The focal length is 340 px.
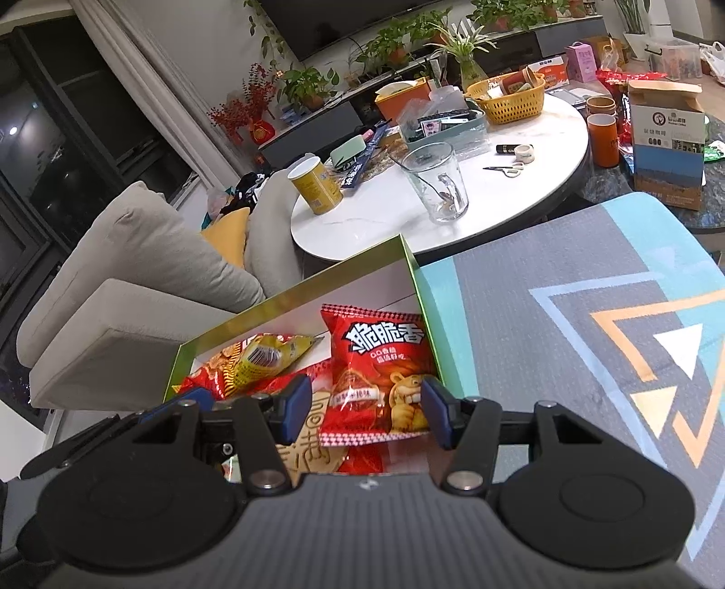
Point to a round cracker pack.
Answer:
(318, 435)

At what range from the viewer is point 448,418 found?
0.10 meters

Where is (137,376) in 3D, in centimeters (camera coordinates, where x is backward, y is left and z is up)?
(-46.3, 38.6, -12.6)

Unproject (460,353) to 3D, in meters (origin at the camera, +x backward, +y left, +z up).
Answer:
(-0.249, -0.072, -0.040)

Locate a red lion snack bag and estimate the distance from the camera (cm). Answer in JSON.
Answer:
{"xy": [379, 371], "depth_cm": 21.3}

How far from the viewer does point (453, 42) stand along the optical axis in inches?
28.98

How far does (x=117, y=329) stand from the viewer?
0.33 m

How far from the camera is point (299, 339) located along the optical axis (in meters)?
0.30

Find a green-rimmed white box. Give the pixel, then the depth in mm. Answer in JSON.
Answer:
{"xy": [290, 294], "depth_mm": 299}

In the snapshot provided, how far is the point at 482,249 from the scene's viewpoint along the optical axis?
1.006ft

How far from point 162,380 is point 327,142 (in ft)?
6.18

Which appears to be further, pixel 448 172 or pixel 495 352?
pixel 448 172

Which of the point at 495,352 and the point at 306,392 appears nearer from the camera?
the point at 306,392

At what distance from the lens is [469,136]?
1.933 ft

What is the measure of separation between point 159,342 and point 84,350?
118mm

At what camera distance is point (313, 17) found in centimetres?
153.4

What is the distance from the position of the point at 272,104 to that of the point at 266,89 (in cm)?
12.2

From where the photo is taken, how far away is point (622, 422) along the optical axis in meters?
0.15

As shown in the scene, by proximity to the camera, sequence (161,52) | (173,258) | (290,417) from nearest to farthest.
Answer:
(290,417)
(173,258)
(161,52)

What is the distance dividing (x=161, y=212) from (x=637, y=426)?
0.57 meters
